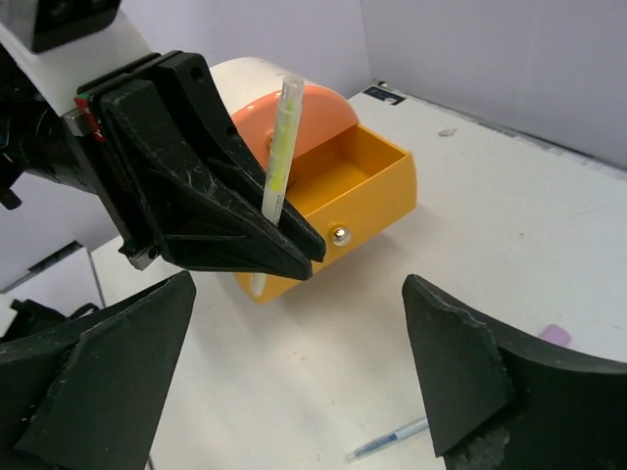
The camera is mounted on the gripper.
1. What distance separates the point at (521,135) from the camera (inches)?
26.0 inches or so.
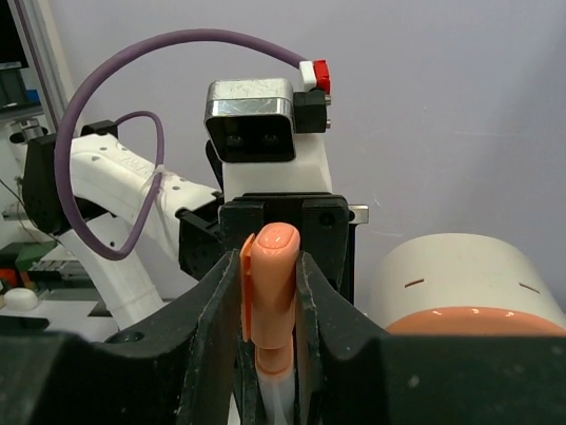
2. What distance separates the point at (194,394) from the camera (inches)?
2.9 inches or so.
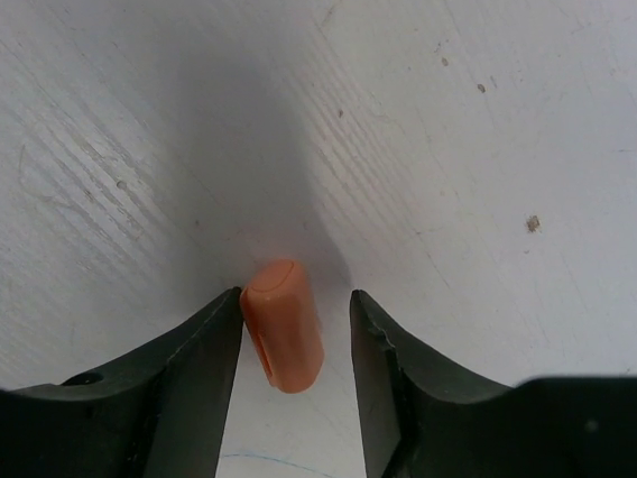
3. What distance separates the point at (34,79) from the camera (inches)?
4.4 inches or so.
